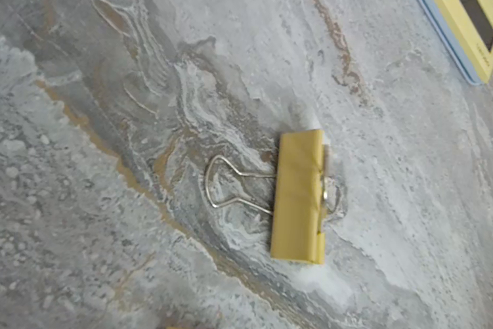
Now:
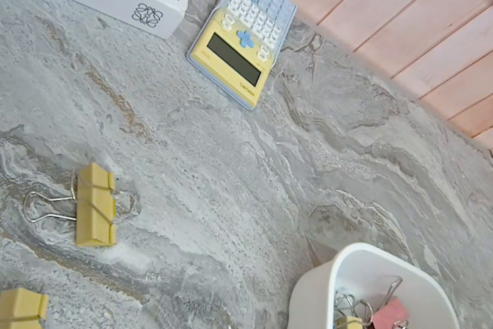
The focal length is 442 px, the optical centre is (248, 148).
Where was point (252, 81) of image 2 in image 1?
[487, 43]
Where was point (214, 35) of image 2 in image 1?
out of view
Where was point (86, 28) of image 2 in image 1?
out of view
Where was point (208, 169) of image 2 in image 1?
[423, 162]
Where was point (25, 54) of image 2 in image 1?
out of view
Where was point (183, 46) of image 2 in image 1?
out of view
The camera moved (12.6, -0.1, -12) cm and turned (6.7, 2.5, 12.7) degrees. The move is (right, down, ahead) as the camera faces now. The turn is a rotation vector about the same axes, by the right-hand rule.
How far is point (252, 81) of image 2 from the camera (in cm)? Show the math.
Match in image 1: (487, 43)
Lens distortion: small, but non-square pixels can throw off triangulation
Depth by eye: about 42.4 cm
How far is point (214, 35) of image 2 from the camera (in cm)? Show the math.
Match in image 1: out of view, so can't triangulate
Depth by eye: about 41.6 cm
